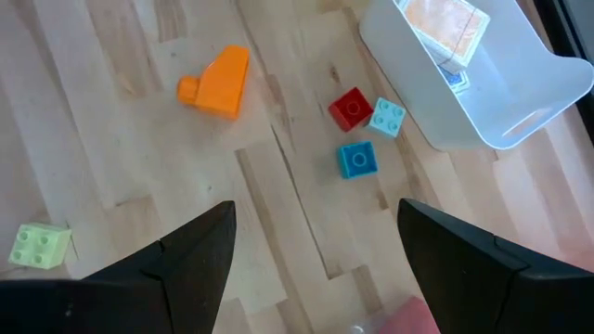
[request] If something is placed just left of the green brick at pixel column 42, row 240 in the picture, is it on the side of the green brick at pixel column 42, row 240 that faces the orange brick at pixel column 213, row 92?
[reply] No
[request] Taking the green brick at pixel column 42, row 240 as zero, is the gripper's sideways error toward the camera's right or left?
[reply] Right
[request] Viewed from the camera, which direction does the orange brick at pixel column 213, row 92 move if it trades places with the blue brick at pixel column 357, row 161: right or left?
[reply] Right
